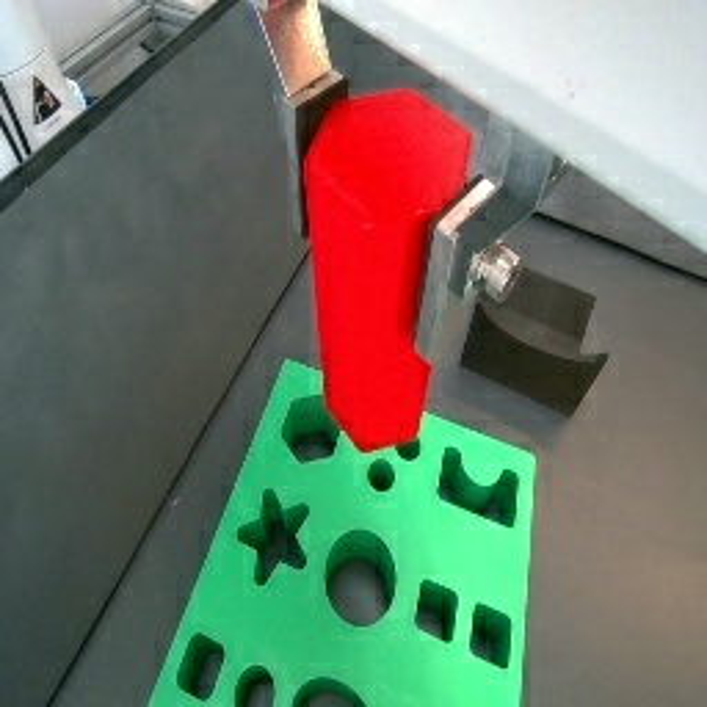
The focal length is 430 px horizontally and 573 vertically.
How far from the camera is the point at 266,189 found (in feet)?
1.631

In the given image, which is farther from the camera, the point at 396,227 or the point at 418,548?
the point at 418,548

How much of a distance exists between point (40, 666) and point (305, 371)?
0.260 m

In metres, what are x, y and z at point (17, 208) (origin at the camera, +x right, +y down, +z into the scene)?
(-0.251, -0.085, 0.329)

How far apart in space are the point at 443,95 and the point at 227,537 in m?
0.515

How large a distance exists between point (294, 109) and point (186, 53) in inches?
15.49

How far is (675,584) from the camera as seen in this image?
1.204 ft

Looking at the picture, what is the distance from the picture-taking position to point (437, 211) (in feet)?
0.367

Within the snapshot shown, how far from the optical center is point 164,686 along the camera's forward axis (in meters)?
0.282

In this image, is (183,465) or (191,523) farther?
(183,465)

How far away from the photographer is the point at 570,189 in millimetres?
564

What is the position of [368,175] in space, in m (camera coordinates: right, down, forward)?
(0.006, -0.037, 0.117)

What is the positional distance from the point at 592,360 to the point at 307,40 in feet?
1.188

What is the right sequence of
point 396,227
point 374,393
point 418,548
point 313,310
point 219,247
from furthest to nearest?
point 313,310 → point 219,247 → point 418,548 → point 374,393 → point 396,227

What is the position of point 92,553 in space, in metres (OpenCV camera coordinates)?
(-0.202, 0.118, 0.342)

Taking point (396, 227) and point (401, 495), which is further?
point (401, 495)

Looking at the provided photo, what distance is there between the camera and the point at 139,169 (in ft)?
1.305

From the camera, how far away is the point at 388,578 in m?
0.344

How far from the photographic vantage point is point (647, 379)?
465mm

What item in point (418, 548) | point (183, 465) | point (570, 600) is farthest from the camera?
point (183, 465)

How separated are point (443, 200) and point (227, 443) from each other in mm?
349

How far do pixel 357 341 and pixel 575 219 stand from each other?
534 millimetres

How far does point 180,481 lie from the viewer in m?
0.400
